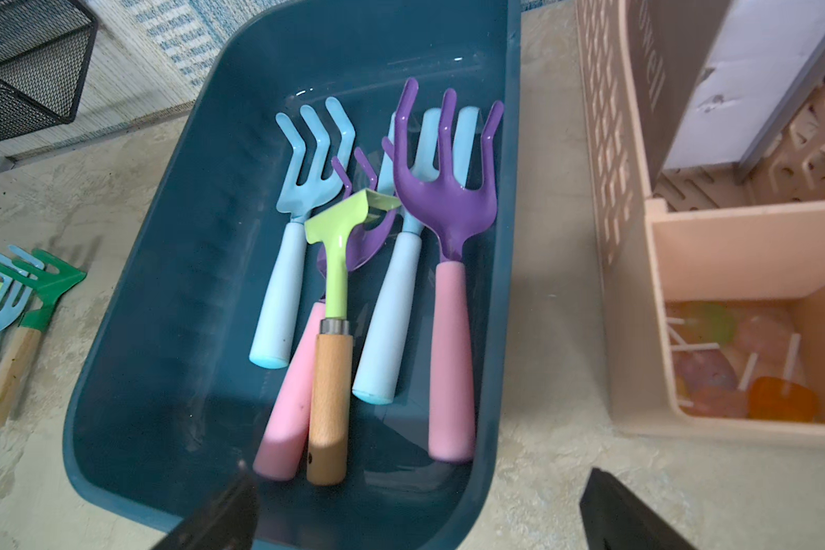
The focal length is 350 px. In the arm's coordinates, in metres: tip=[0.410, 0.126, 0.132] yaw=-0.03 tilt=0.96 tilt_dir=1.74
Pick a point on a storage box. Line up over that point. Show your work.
Storage box: pixel (773, 239)
Where the gripper would land: (453, 499)
Offset right in the image ≈ 0.121 m
Offset up in the image ≈ 0.078 m
Image right, in the arm's axes = (cos(yaw), sin(yaw)) = (cos(-0.03), sin(-0.03)) = (1.000, -0.030)
Image up, in the arm's axes = (-sin(yaw), cos(yaw)) = (0.030, 1.000)
Move = offset right * image right + offset up * image up = 0.121 * (1.000, -0.030) + 0.078 * (0.030, 1.000) = (0.123, 0.074) m
Target = tip + move = (0.410, 0.126) + (0.123, 0.074) = (0.533, 0.200) m
Length of the move = sqrt(0.123^2 + 0.074^2) = 0.144 m
Lined up before the move (within 0.02 m)? 0.144 >= 0.02, so no
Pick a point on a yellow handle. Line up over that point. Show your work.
Yellow handle: pixel (335, 347)
Where the gripper would land: (453, 499)
Offset right in the image ≈ -0.076 m
Offset up in the image ≈ 0.075 m
Image right, in the arm's axes = (cos(yaw), sin(yaw)) = (cos(-0.03), sin(-0.03)) = (1.000, -0.030)
Image up, in the arm's axes = (-sin(yaw), cos(yaw)) = (0.030, 1.000)
Move = offset right * image right + offset up * image up = -0.076 * (1.000, -0.030) + 0.075 * (0.030, 1.000) = (-0.074, 0.077) m
Target = tip + move = (0.410, 0.126) + (-0.074, 0.077) = (0.336, 0.203) m
Length of the move = sqrt((-0.074)^2 + 0.077^2) = 0.107 m
Lined up before the move (within 0.02 m)? 0.107 >= 0.02, so no
